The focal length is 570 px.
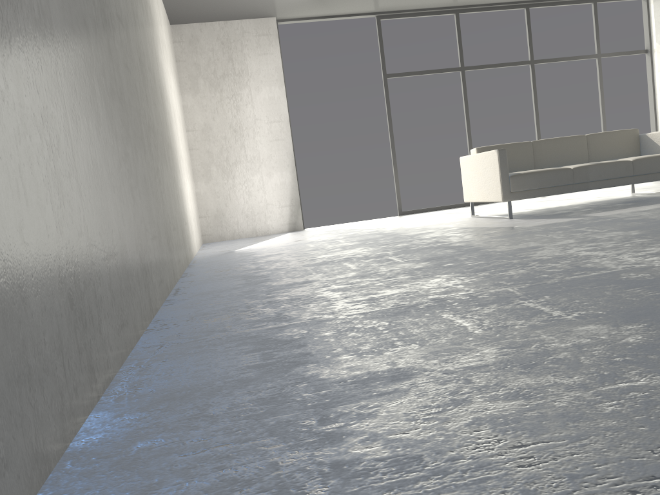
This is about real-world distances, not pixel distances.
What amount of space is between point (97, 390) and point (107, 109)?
106 cm

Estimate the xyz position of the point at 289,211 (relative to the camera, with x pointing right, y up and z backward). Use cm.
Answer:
(-48, 44, -684)

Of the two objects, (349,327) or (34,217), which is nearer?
(34,217)

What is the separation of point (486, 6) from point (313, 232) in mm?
3754

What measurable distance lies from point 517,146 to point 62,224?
15.8 feet

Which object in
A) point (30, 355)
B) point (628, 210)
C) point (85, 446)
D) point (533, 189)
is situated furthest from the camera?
point (533, 189)

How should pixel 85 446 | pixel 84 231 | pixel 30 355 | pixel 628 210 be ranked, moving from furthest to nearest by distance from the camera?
pixel 628 210 → pixel 84 231 → pixel 85 446 → pixel 30 355

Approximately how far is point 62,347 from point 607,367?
1.10 metres

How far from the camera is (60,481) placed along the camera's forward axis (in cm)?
96

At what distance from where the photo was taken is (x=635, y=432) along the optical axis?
2.87ft

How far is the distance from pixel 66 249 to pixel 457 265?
1.87 metres

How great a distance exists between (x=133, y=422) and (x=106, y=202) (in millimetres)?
802

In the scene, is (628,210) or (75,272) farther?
(628,210)

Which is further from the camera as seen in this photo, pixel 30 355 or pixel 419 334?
pixel 419 334

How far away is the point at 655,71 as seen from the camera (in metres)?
7.63

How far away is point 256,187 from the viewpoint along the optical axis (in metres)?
6.75

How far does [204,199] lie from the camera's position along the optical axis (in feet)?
21.8

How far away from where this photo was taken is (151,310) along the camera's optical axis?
230cm

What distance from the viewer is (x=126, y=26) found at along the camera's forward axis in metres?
2.79

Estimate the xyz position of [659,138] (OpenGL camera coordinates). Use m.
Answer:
(3.08, 1.02, -5.35)

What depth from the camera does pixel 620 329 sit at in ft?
4.59

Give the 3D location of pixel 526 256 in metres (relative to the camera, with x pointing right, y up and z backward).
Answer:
(0.93, -0.04, -2.72)

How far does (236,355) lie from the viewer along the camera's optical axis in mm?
1604
